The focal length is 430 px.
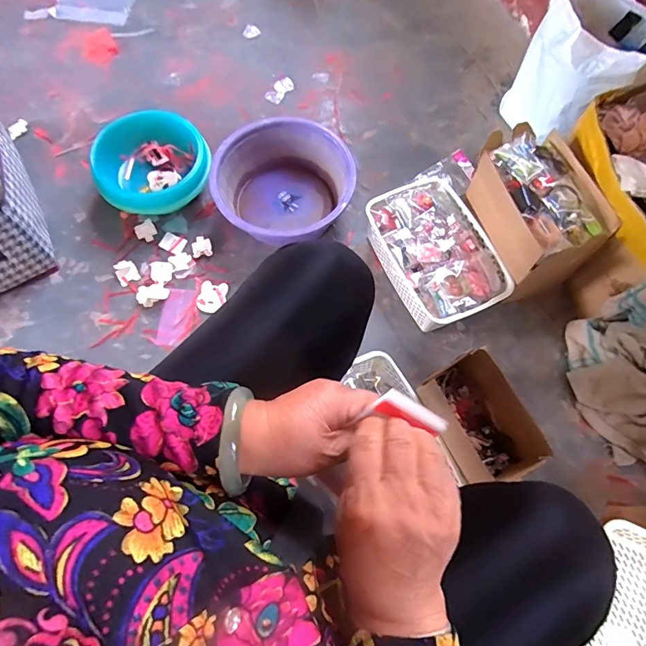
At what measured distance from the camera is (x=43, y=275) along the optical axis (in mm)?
900

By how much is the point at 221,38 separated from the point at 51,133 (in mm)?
501

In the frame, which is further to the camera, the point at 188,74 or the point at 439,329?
the point at 188,74

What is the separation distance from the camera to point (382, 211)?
0.857 meters

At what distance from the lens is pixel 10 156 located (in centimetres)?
85.1

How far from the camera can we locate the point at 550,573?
0.354 meters

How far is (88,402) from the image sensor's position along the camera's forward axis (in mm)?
285

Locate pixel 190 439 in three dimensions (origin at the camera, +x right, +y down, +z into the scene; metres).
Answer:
(-0.088, 0.078, 0.282)

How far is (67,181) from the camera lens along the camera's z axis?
3.326ft

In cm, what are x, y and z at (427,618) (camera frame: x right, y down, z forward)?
(6.4, 18.0, 25.7)

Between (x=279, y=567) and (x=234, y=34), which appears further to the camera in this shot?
(x=234, y=34)

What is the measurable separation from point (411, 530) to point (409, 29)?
135.2cm

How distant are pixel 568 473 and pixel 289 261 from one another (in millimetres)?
676

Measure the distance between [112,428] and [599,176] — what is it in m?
0.833

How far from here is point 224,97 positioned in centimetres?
107.6

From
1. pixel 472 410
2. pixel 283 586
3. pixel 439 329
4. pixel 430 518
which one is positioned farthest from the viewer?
pixel 439 329

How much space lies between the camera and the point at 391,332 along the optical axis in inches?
34.09

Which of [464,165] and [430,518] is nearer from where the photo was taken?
[430,518]

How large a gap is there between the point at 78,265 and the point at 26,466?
0.818 metres

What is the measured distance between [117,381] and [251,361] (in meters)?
0.140

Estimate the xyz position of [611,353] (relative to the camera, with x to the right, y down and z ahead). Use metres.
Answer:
(0.545, 0.058, 0.800)

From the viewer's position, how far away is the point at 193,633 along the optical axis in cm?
18.2

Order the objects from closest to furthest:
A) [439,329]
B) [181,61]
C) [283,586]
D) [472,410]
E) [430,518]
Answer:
[283,586] < [430,518] < [472,410] < [439,329] < [181,61]
